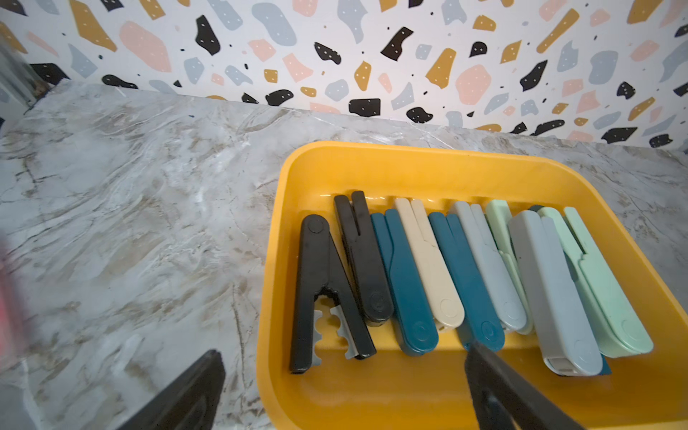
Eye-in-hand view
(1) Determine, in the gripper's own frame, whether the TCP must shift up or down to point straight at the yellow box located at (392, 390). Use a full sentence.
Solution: For pointing at the yellow box located at (392, 390), the required vertical shift in the gripper's own frame is down.
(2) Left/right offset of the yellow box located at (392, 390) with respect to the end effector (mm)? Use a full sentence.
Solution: Measured left/right from the fingertips, the yellow box located at (392, 390) sits 46 millimeters right.
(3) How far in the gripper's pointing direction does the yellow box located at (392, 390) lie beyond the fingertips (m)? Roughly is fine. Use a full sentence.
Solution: In the gripper's forward direction, the gap from the tips to the yellow box located at (392, 390) measures 0.06 meters.
